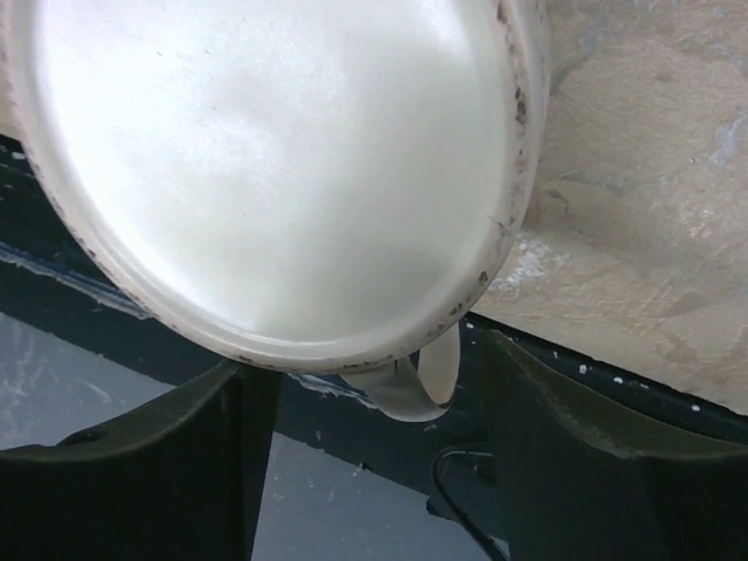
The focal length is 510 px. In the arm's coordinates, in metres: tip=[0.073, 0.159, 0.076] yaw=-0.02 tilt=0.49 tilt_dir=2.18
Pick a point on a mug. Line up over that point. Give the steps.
Mug: at (284, 146)
Where the gripper would land: (433, 246)
Offset right in the picture ≈ -0.003 m
Offset up in the picture ≈ 0.066 m
Picture right, in the arm's axes = (cos(yaw), sin(yaw)) = (cos(-0.02), sin(-0.02)) = (1.000, -0.020)
Picture up, in the arm's axes = (-sin(yaw), cos(yaw)) = (0.020, 1.000)
Move = offset right * picture right + offset up * picture up = -0.003 * (1.000, -0.020) + 0.066 * (0.020, 1.000) = (-0.002, 0.066) m
Goal = tip + move = (0.073, 0.159) + (-0.002, 0.066) = (0.071, 0.225) m
Distance to move = sqrt((-0.002)^2 + 0.066^2) = 0.066 m
Lined up before moving (within 0.02 m)? 0.066 >= 0.02, so no
